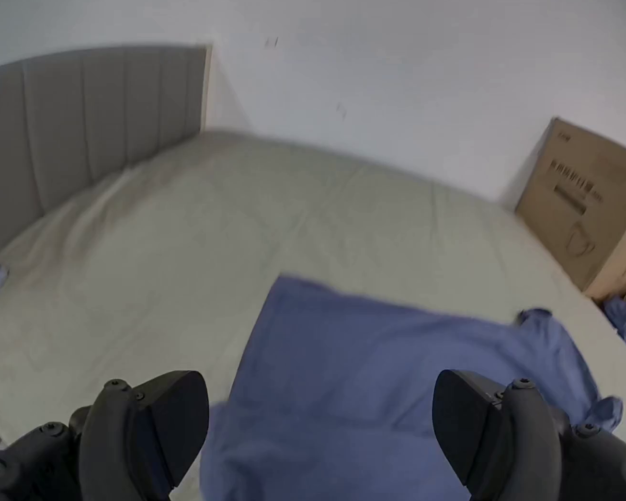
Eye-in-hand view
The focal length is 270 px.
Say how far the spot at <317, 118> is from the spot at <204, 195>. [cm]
66.4cm
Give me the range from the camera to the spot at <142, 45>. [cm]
53.1cm
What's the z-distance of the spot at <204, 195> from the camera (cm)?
58.7cm
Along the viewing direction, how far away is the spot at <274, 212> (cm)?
57.9cm
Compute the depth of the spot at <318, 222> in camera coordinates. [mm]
579mm
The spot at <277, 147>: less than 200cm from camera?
yes
